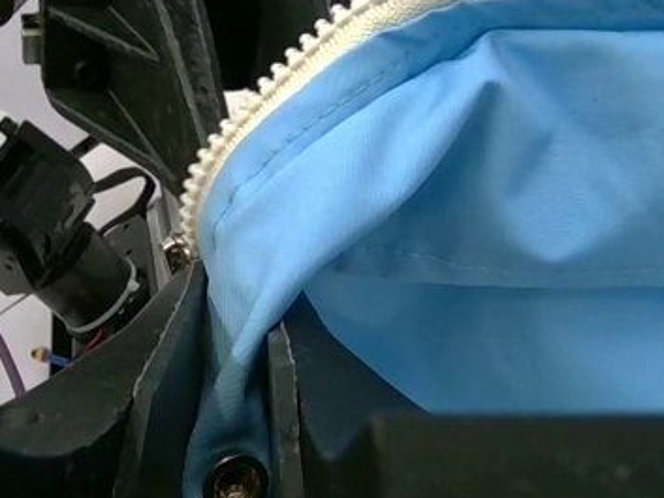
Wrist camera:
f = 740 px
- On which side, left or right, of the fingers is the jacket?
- Right.
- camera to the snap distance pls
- 4.1 inches.
